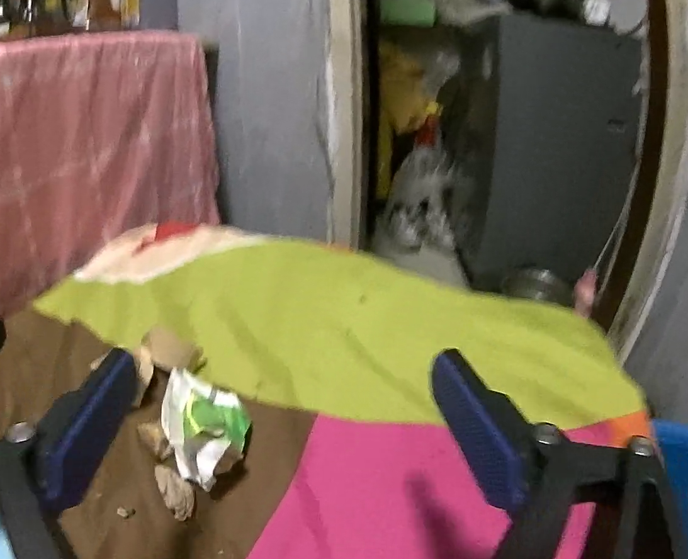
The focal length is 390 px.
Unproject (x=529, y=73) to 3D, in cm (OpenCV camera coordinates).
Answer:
(50.5, -50.5, 81.6)

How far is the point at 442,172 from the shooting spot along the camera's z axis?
150.8 cm

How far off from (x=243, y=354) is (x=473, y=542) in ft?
0.58

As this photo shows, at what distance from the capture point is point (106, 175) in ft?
1.23

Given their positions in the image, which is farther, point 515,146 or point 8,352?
point 515,146

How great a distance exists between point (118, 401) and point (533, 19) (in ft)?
3.60

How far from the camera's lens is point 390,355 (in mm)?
242

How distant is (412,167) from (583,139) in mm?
764

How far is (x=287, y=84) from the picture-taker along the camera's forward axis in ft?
2.01

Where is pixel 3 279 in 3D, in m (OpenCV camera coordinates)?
(-0.319, 0.009, 0.262)

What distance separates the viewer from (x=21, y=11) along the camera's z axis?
0.39m

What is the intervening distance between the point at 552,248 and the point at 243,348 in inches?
42.01

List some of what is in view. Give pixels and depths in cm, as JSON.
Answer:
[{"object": "white-green crumpled wrapper", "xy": [203, 425], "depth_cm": 15.0}, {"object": "pink cloth-covered stand", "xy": [14, 151], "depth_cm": 24.3}]

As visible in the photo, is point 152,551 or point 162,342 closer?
point 152,551

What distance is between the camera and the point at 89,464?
6.6cm

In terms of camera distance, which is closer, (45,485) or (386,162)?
(45,485)

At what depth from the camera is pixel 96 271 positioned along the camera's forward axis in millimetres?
318

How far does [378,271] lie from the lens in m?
0.34
